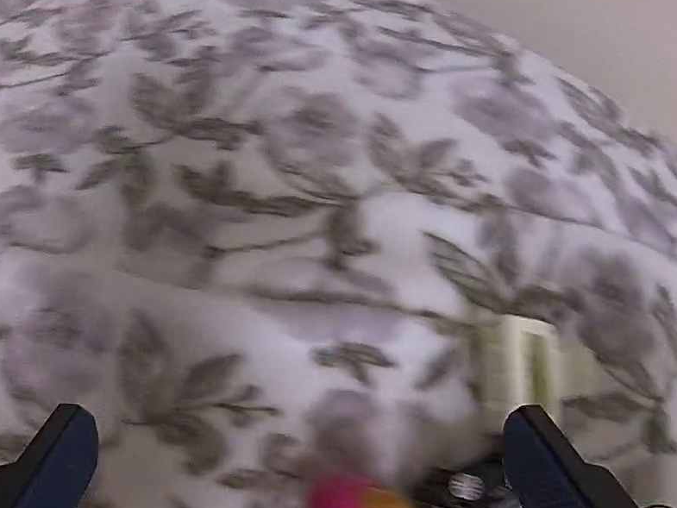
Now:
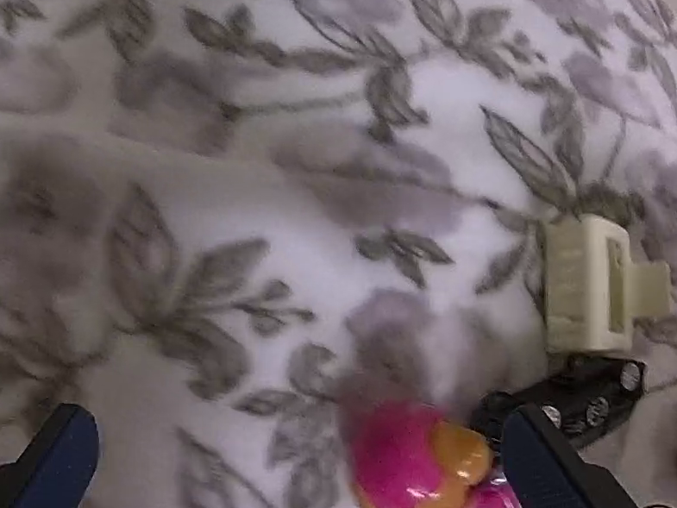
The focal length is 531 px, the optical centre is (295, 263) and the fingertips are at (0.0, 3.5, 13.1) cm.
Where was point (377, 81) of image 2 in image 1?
[333, 219]
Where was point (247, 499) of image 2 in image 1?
out of view
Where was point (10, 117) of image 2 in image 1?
[41, 255]
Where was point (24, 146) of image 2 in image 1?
[52, 280]
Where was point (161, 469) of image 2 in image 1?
out of view
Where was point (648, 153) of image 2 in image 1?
[585, 251]
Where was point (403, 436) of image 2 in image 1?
[357, 502]
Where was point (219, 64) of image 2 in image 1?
[205, 212]
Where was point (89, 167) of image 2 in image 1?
[103, 298]
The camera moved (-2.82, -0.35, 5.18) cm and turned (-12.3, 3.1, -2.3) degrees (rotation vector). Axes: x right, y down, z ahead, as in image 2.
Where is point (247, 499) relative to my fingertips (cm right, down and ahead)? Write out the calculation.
Match in image 1: out of view, so can't triangulate
Estimated depth ≈ 16.6 cm
Right of the camera ≈ -1.6 cm
Down from the camera ≈ 8.0 cm
From the fingertips = (right, down, depth) − fingertips = (-1.6, 8.0, 16.6) − (0.0, 3.5, 13.1) = (-1.6, 4.5, 3.5) cm
Between the fingers? no
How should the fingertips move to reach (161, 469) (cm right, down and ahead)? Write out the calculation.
Match in image 1: out of view, so can't triangulate
Estimated depth ≈ 16.5 cm
Right of the camera ≈ -4.5 cm
Down from the camera ≈ 6.9 cm
From the fingertips = (right, down, depth) − fingertips = (-4.5, 6.9, 16.5) − (0.0, 3.5, 13.1) = (-4.5, 3.4, 3.4) cm
Between the fingers? no
